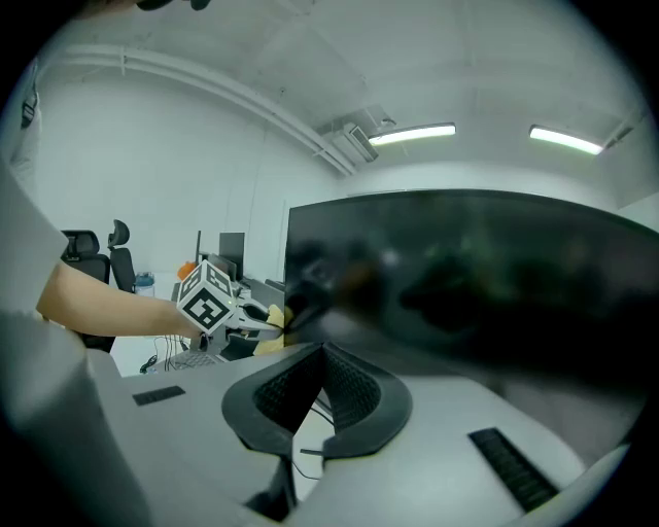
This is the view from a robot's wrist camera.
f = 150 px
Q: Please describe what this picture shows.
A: The picture shows a wide-angle view of a white-walled office with a large dark screen at a desk, a person's arm beside a device bearing black-and-white markers, and a pair of black gripper jaws in the foreground.
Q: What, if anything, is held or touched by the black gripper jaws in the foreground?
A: Nothing appears to be held.
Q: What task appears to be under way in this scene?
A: The large screen appears to be being wiped with a yellow cloth.
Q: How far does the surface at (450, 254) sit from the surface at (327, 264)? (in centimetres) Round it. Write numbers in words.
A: Fifteen centimetres
